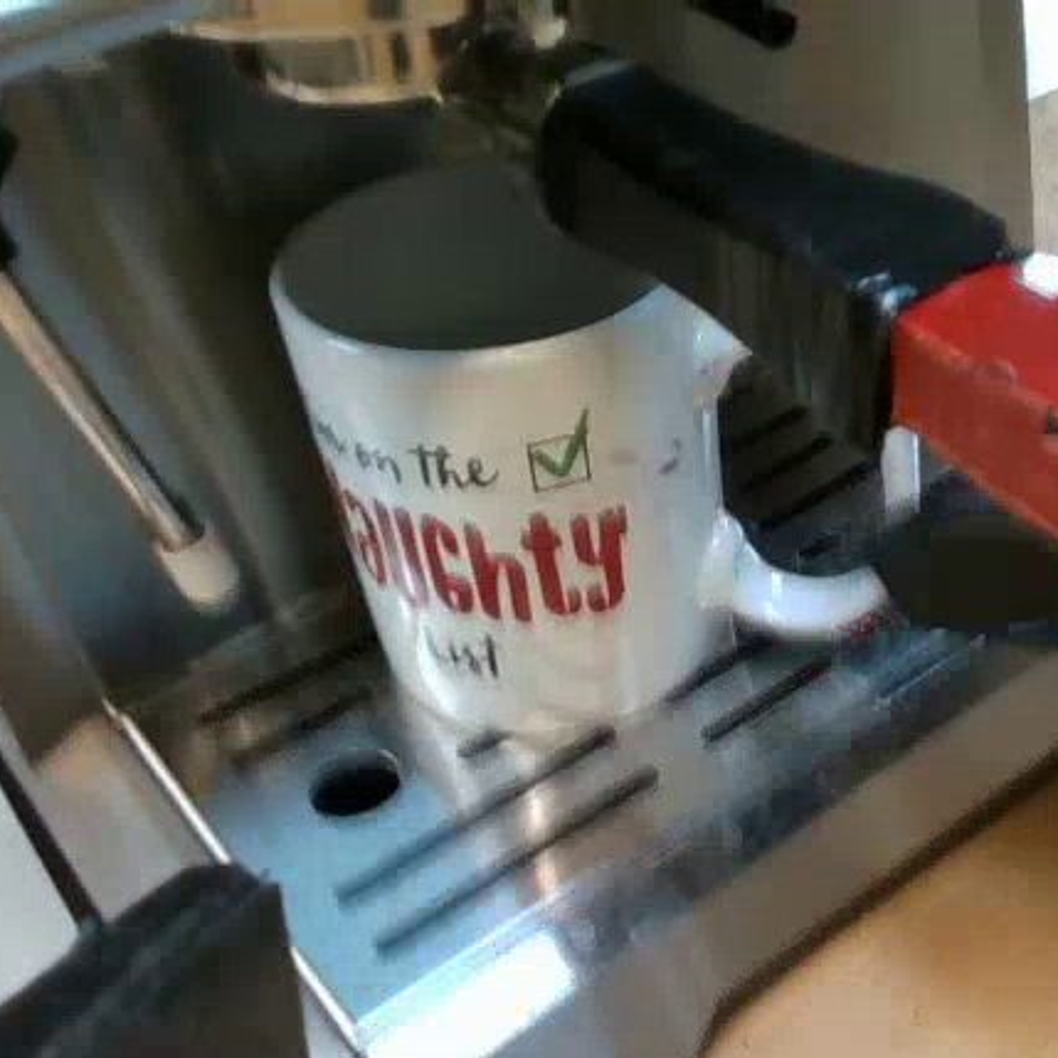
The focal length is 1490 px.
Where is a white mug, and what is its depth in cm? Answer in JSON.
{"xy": [511, 494], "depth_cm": 27.6}
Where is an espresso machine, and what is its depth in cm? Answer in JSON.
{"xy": [166, 297], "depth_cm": 29.5}
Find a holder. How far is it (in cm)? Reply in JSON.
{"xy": [733, 210], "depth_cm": 18.7}
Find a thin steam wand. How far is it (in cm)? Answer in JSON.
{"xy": [104, 445], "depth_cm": 29.5}
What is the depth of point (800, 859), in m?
0.31
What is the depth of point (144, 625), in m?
0.33
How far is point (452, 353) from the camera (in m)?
0.26
